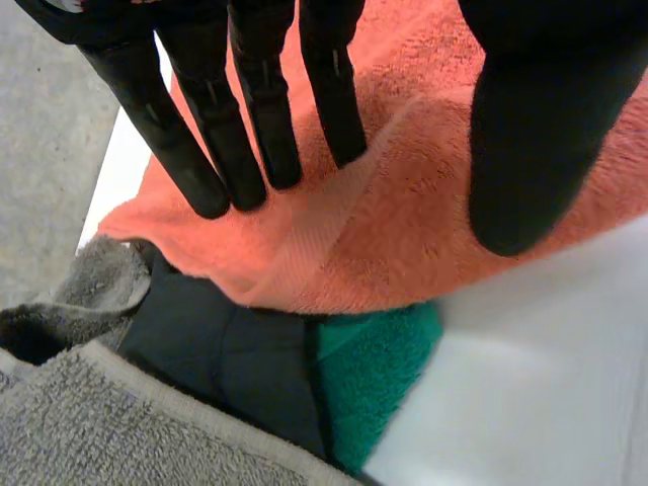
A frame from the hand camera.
<question>distance from camera to the grey terry towel at pixel (91, 415) in cm?</question>
<answer>Around 14 cm</answer>
<question>Could you check which is nearer to the camera, the green terry cloth at pixel (371, 359) or the point at (71, 178)?</question>
<answer>The green terry cloth at pixel (371, 359)</answer>
<question>Camera distance of the dark garment at pixel (233, 355) in cm?</question>
<answer>Around 15 cm</answer>
<question>Taking depth into account, what's the distance between the point at (64, 59) and the dark garment at pixel (233, 355) in cm?</question>
<answer>Around 48 cm</answer>
<question>how far away is the point at (231, 330) from the camera in this shot
Use cm.</question>
<answer>Around 16 cm</answer>
